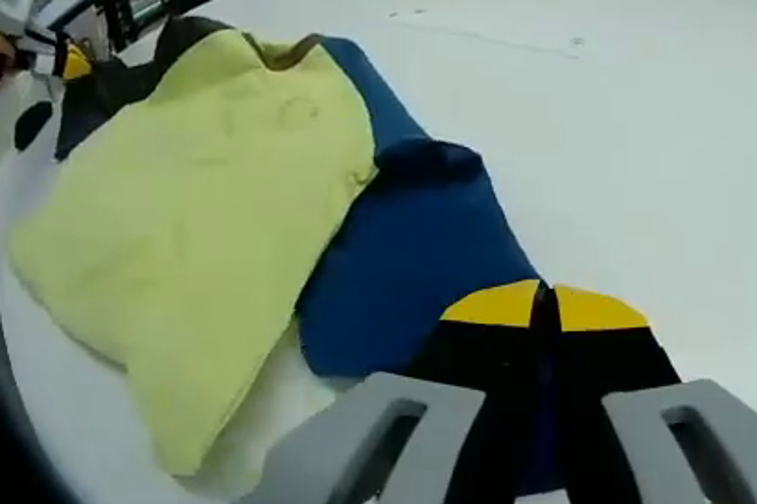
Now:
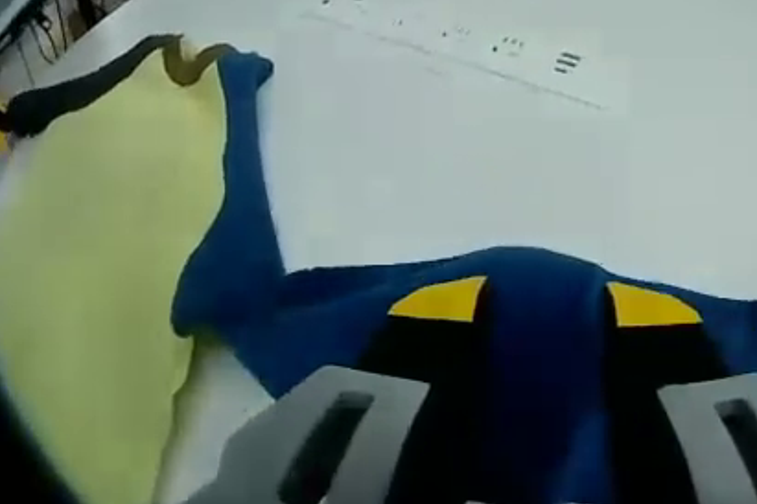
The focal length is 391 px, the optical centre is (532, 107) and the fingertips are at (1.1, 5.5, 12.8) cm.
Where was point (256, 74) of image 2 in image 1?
[357, 51]
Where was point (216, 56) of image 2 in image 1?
[316, 41]
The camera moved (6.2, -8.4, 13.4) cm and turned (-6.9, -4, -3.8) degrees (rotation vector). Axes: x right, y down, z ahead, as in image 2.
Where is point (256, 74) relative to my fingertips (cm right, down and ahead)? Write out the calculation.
Same point in image 1: (357, 51)
Lens distortion: too large to triangulate
Depth by eye ≈ 21.1 cm
Right of the camera ≈ -18.3 cm
Down from the camera ≈ -2.2 cm
Offset = (right, down, depth) - fingertips = (-18.3, -2.2, 21.1) - (1.1, 5.5, 12.8) = (-19.4, -7.7, 8.3) cm
Between the fingers? no
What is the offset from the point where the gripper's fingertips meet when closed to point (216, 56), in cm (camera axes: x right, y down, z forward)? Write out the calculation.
Same point in image 1: (316, 41)
Lens distortion: too large to triangulate
Depth by eye ≈ 20.2 cm
Right of the camera ≈ -21.8 cm
Down from the camera ≈ -3.6 cm
Offset = (right, down, depth) - fingertips = (-21.8, -3.6, 20.2) - (1.1, 5.5, 12.8) = (-22.9, -9.1, 7.4) cm
Between the fingers? no
